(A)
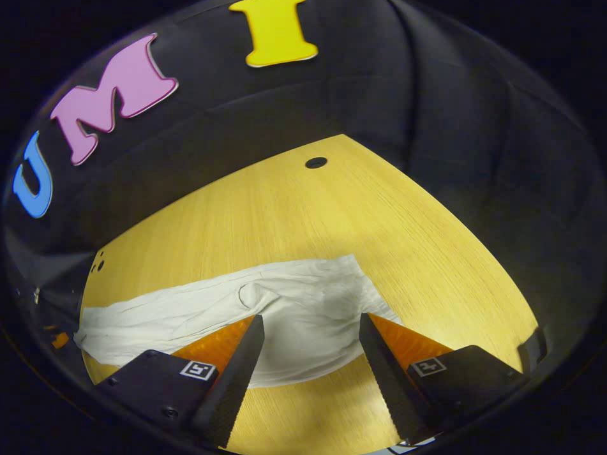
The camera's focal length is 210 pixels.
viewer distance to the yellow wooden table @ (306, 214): 32 centimeters.
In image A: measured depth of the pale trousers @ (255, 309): 21 centimeters.
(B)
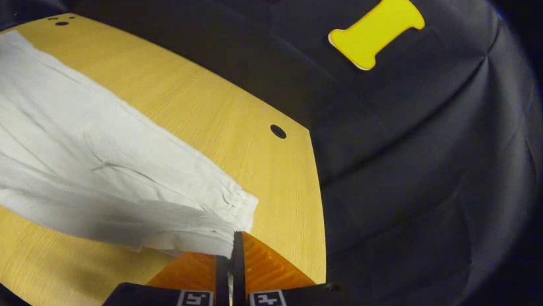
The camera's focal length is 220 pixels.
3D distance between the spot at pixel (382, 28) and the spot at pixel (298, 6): 23 centimeters.
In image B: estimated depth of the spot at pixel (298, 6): 40 centimeters.
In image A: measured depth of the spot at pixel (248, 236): 32 centimeters.
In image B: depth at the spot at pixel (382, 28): 40 centimeters.
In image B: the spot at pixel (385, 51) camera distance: 46 centimeters.
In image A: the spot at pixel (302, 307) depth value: 20 centimeters.
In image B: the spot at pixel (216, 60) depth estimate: 53 centimeters.
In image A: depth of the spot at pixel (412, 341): 8 centimeters.
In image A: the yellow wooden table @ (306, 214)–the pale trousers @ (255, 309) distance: 18 centimeters.
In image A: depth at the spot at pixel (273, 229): 31 centimeters.
